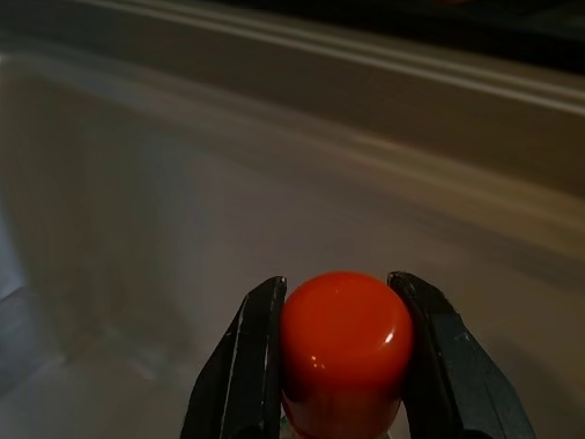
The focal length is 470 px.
In camera coordinates, the surface at (97, 29) has a depth of 213 mm.
In camera coordinates, the small bottle at (343, 364) has a depth of 78 mm.
In camera coordinates, the surface at (237, 34) has a depth of 178 mm.
